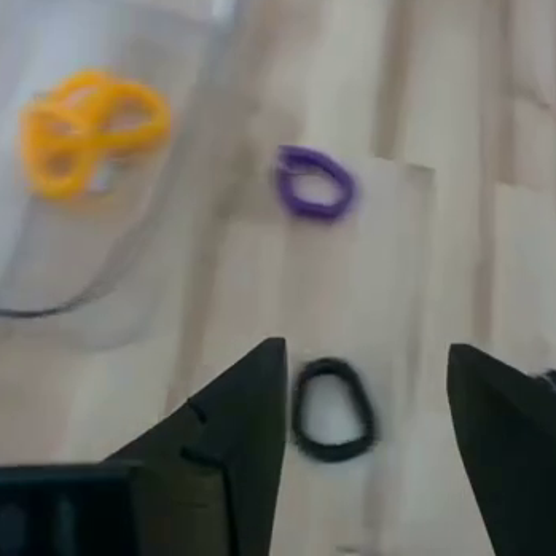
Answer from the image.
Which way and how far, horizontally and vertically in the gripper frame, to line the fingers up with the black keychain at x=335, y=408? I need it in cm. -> Shift 0.7 cm to the left and 11.7 cm down.
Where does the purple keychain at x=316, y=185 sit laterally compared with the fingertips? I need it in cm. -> 1.9 cm to the left.
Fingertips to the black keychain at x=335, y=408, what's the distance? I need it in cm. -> The gap is 19.1 cm.
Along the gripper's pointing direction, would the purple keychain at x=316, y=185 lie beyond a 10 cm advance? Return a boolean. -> True
